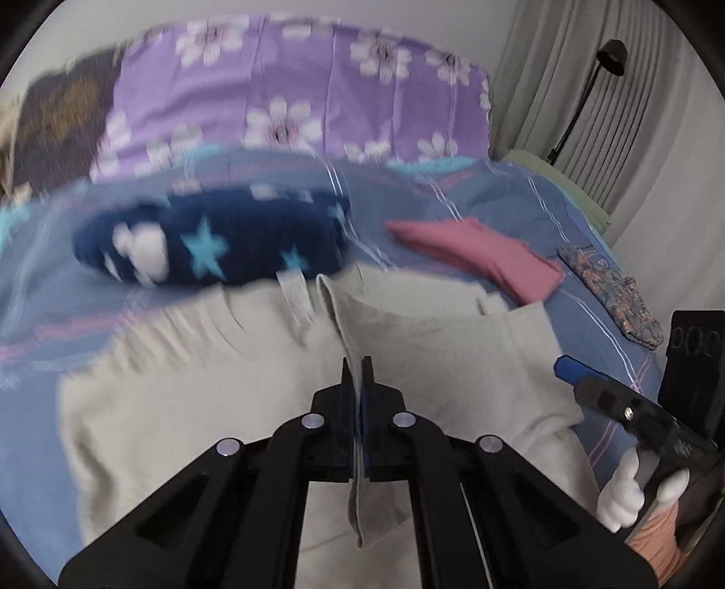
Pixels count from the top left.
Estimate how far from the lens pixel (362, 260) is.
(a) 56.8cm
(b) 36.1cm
(b) 36.1cm

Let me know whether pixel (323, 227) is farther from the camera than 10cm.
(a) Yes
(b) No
(a) Yes

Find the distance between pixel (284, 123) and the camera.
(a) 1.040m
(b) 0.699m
(b) 0.699m

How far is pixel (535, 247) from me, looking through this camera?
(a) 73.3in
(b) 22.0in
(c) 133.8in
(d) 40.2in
(b) 22.0in

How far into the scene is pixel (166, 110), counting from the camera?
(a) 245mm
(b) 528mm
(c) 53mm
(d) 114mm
(b) 528mm

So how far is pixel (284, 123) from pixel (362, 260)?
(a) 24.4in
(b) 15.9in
(a) 24.4in

